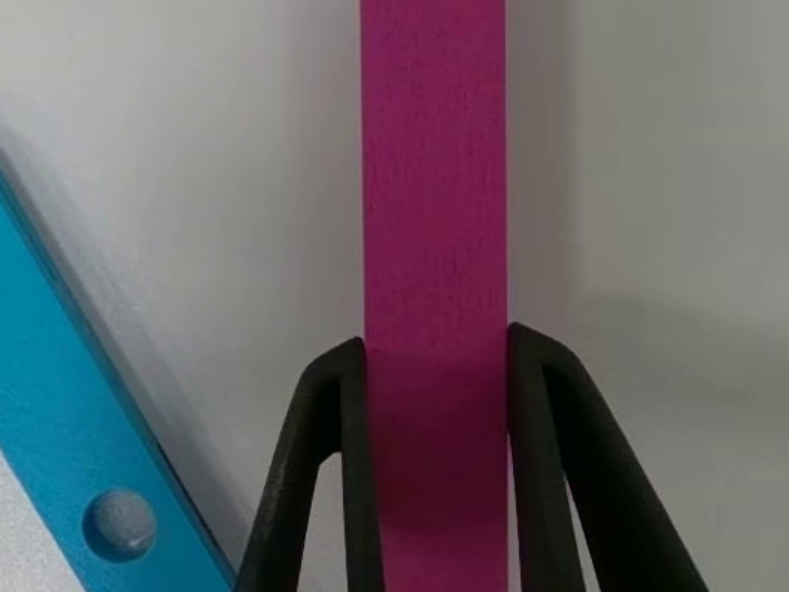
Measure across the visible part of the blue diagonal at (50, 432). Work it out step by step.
Physical size ≈ 1.9 cm
Edge pixels: (5, 460), (127, 386)
Size in the image = √((127 - 5)² + (460 - 386)²) = 143 px
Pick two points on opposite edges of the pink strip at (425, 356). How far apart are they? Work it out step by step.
Physical size ≈ 1.7 cm
Edge pixels: (365, 357), (506, 356)
Size in the image = √((506 - 365)² + (357 - 356)²) = 141 px
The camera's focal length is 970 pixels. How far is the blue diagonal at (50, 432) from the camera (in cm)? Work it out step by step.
Distance from the camera = focal length · physical size / size in the image = 970 · 1.9 / 143 = 12.9 cm
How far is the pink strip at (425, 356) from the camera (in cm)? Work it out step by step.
Distance from the camera = focal length · physical size / size in the image = 970 · 1.7 / 141 = 11.7 cm
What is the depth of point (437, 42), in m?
0.119
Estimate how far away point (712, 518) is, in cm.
13.1
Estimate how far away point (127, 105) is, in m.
0.133
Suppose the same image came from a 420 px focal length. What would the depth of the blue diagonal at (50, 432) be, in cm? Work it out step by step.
Distance from the camera = focal length · physical size / size in the image = 420 · 1.9 / 143 = 5.6 cm
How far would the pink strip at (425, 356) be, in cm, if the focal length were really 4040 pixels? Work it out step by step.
Distance from the camera = focal length · physical size / size in the image = 4040 · 1.7 / 141 = 48.7 cm
